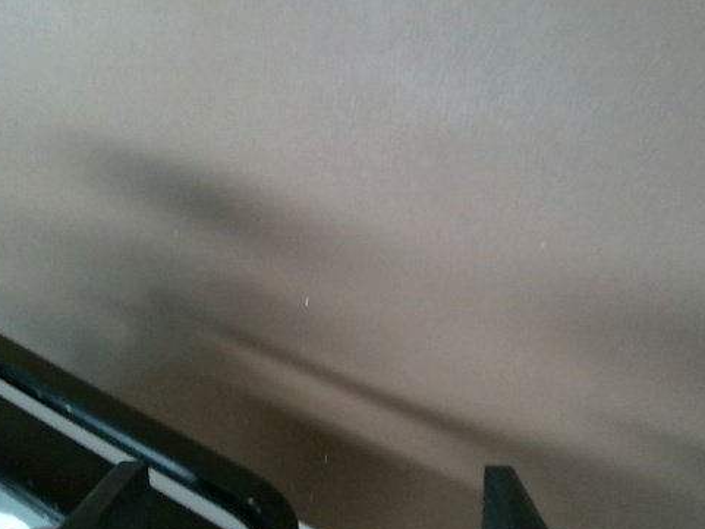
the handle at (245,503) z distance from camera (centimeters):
17.9
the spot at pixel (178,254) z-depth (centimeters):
34.1
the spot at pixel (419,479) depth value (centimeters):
29.6
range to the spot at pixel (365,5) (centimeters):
27.5
